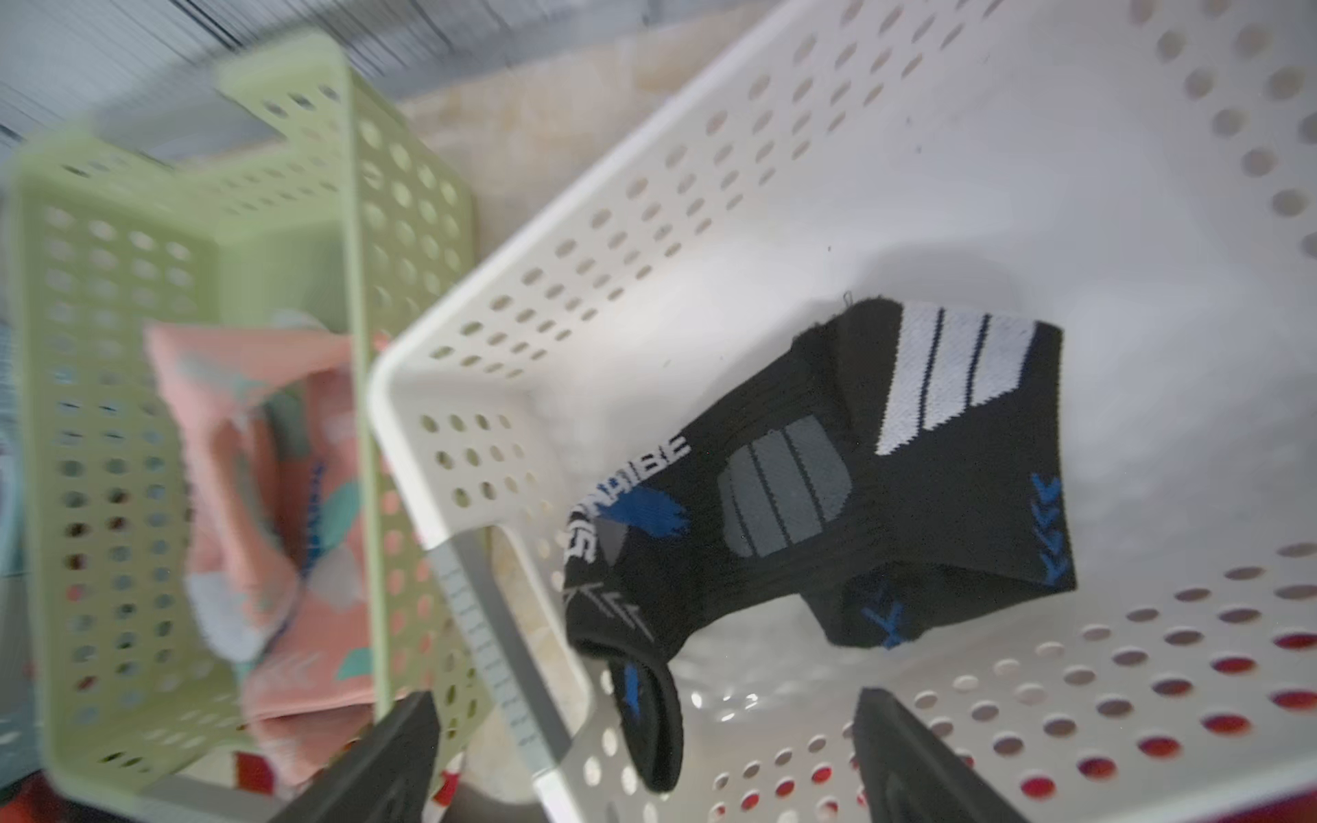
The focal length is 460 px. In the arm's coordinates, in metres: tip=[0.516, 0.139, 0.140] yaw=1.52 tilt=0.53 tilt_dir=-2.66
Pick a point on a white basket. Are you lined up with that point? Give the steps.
White basket: at (1058, 161)
Spot straight below the gripper: (722, 563)
Gap right in the picture ≈ 0.120 m
Gap up in the picture ≈ 0.145 m
Picture right, in the arm's axes = (cos(yaw), sin(yaw)) = (cos(1.52), sin(1.52)) = (0.051, 0.999)
Picture up, in the arm's axes = (-sin(yaw), cos(yaw)) = (-0.999, 0.051)
Move = gap right × picture right + gap up × picture up = 0.120 × (0.051, 0.999) + 0.145 × (-0.999, 0.051) = (-0.139, 0.127) m
New position = tip + move = (0.516, 0.139) + (-0.139, 0.127) = (0.377, 0.266) m
Length of the move = √((-0.139)² + 0.127²) = 0.188 m
Lined up (within 0.02 m)? 0.188 ≥ 0.02, so no
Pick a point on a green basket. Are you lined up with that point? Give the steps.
Green basket: at (322, 221)
Spot straight below the gripper: (722, 563)
Gap right in the picture ≈ -0.233 m
Gap up in the picture ≈ 0.163 m
Picture right, in the arm's axes = (cos(yaw), sin(yaw)) = (cos(1.52), sin(1.52)) = (0.051, 0.999)
Picture up, in the arm's axes = (-sin(yaw), cos(yaw)) = (-0.999, 0.051)
Move = gap right × picture right + gap up × picture up = -0.233 × (0.051, 0.999) + 0.163 × (-0.999, 0.051) = (-0.175, -0.224) m
New position = tip + move = (0.516, 0.139) + (-0.175, -0.224) = (0.341, -0.085) m
Length of the move = √((-0.175)² + (-0.224)²) = 0.284 m
Lined up (within 0.02 m)? 0.284 ≥ 0.02, so no
